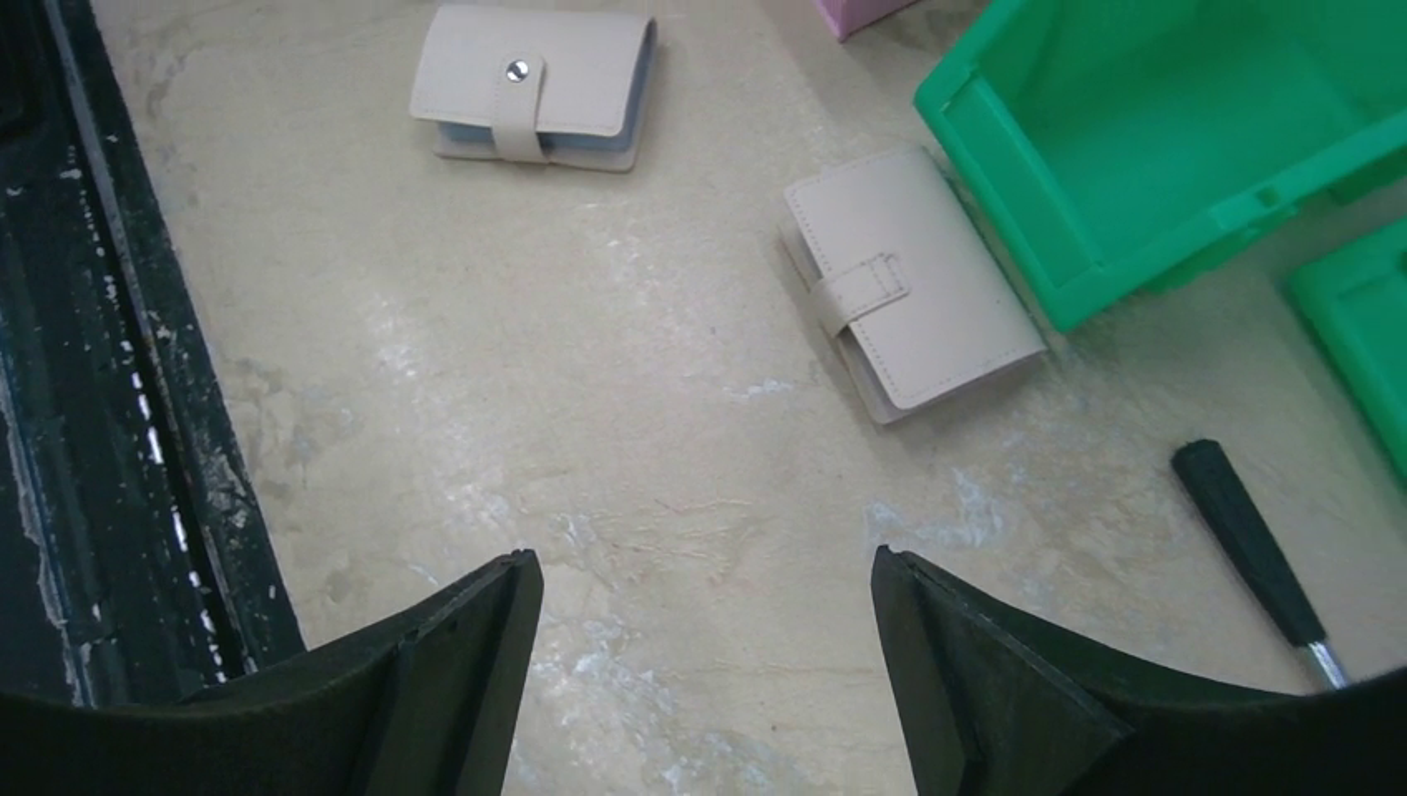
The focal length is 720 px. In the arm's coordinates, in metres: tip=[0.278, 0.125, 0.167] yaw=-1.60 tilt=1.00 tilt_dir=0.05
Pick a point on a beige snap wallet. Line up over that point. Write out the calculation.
Beige snap wallet: at (530, 75)
Where the gripper would land: (750, 592)
Error right in the picture ≈ -0.094 m
Error up in the picture ≈ 0.229 m
Picture right, in the arm's axes = (cos(yaw), sin(yaw)) = (cos(-1.60), sin(-1.60)) = (-0.029, -1.000)
Picture up, in the arm's axes = (-sin(yaw), cos(yaw)) = (1.000, -0.029)
Move = error right × picture right + error up × picture up = -0.094 × (-0.029, -1.000) + 0.229 × (1.000, -0.029) = (0.232, 0.087) m
Goal = tip + move = (0.278, 0.125) + (0.232, 0.087) = (0.510, 0.212) m
Distance to move = √(0.232² + 0.087²) = 0.248 m
Lined up to begin with (within 0.02 m)? 0.248 ≥ 0.02, so no
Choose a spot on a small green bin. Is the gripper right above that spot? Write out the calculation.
Small green bin: at (1145, 123)
Where the gripper would land: (750, 592)
Error right in the picture ≈ 0.184 m
Error up in the picture ≈ 0.202 m
Picture right, in the arm's axes = (cos(yaw), sin(yaw)) = (cos(-1.60), sin(-1.60)) = (-0.029, -1.000)
Picture up, in the arm's axes = (-sin(yaw), cos(yaw)) = (1.000, -0.029)
Move = error right × picture right + error up × picture up = 0.184 × (-0.029, -1.000) + 0.202 × (1.000, -0.029) = (0.197, -0.190) m
Goal = tip + move = (0.278, 0.125) + (0.197, -0.190) = (0.475, -0.065) m
Distance to move = √(0.197² + (-0.190)²) = 0.274 m
Lined up (within 0.02 m)? 0.274 ≥ 0.02, so no
